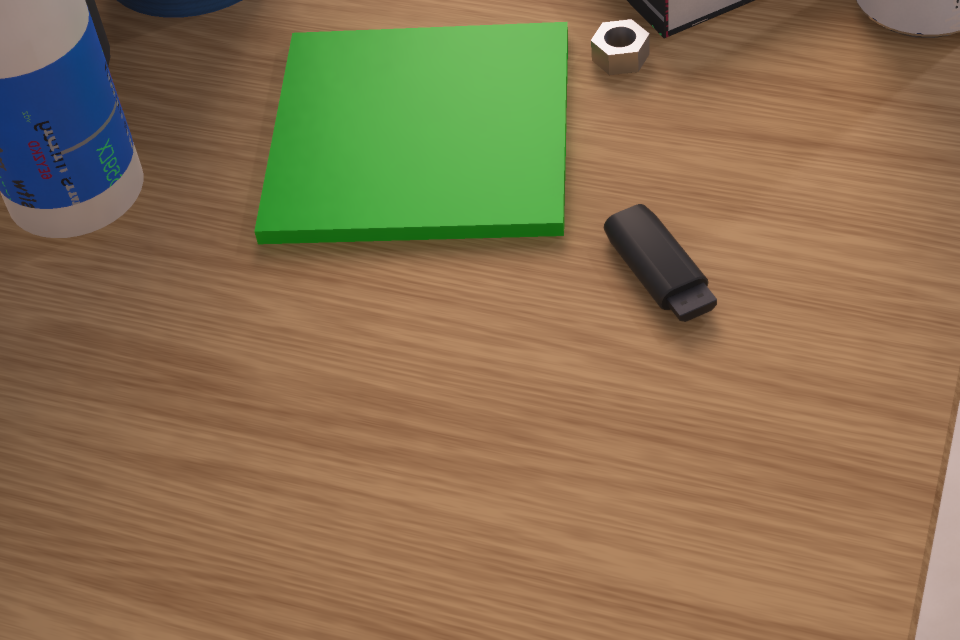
(1) How far is the nut @ (620, 47) from me, looking through this camera (centimeters)? Use a full sentence.
Solution: In this image, the depth of the nut @ (620, 47) is roughly 61.4 cm.
(2) What's the camera depth reading for the tile @ (419, 135) (centimeters)? Use a full sentence.
Solution: The distance between the camera and the tile @ (419, 135) comes out to 59.8 cm.
(3) Depth estimate for the plug @ (660, 262), please. Use centimeters. Use a full sentence.
Solution: Relative to the camera, the plug @ (660, 262) sits at a depth of 54.1 cm.
(4) From the camera, how far is the spot at (132, 89) (centimeters)? Use a full sentence.
Solution: The camera depth at the spot at (132, 89) is 64.0 cm.
(5) Distance between the spot at (114, 107) and the plug @ (660, 262) please
Use centimeters. Use a full sentence.
Solution: As the crow flies, the spot at (114, 107) to the plug @ (660, 262) is 19.8 cm.
